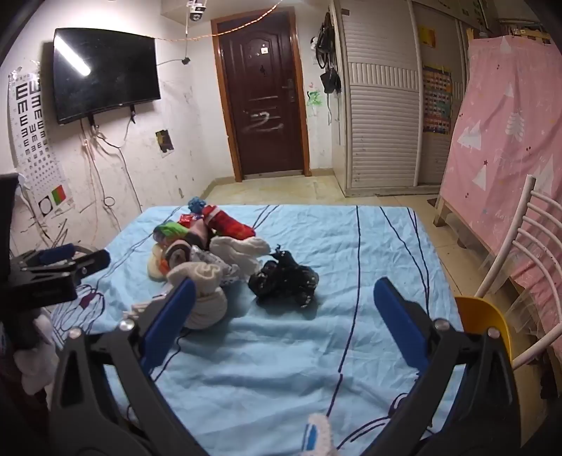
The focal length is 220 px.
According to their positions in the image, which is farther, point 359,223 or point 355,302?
point 359,223

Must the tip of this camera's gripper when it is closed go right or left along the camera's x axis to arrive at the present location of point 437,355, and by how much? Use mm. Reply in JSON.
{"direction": "right", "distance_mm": 51}

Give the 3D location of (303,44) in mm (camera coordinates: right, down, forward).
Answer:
(199, -1857, 1706)

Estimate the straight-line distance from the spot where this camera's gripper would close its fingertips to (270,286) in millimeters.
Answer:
91

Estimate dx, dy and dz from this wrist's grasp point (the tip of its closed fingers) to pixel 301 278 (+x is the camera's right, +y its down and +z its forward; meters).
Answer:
(0.016, 0.022, 0.087)

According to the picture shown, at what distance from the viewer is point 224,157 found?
2.447 m

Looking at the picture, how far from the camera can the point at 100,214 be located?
858mm

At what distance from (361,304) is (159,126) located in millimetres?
1844

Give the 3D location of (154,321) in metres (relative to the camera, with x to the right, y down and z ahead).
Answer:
(-0.053, 0.041, 0.069)

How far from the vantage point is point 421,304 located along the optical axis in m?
0.190

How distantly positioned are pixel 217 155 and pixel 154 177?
1.141 meters

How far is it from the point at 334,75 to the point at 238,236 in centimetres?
172.2

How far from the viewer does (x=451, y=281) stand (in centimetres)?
99.8

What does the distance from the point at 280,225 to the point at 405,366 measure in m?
0.269

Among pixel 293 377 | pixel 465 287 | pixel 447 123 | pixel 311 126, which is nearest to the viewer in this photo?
pixel 293 377

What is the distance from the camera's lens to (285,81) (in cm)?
200.4

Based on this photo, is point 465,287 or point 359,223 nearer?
point 359,223

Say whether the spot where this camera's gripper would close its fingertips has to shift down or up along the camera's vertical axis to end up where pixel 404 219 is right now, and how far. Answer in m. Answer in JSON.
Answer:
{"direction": "up", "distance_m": 0.040}

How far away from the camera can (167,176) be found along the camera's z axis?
158.0 cm

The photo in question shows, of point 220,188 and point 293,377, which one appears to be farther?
point 220,188

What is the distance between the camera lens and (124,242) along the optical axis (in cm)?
34.9

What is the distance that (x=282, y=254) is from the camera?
222 millimetres

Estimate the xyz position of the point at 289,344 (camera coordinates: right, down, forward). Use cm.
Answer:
(0.5, 11.5, 17.8)

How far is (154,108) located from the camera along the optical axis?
1319 millimetres

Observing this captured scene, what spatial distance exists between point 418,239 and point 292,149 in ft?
7.574

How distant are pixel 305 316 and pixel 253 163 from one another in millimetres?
2491

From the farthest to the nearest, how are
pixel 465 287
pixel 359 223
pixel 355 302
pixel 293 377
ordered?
pixel 465 287 > pixel 359 223 > pixel 355 302 > pixel 293 377
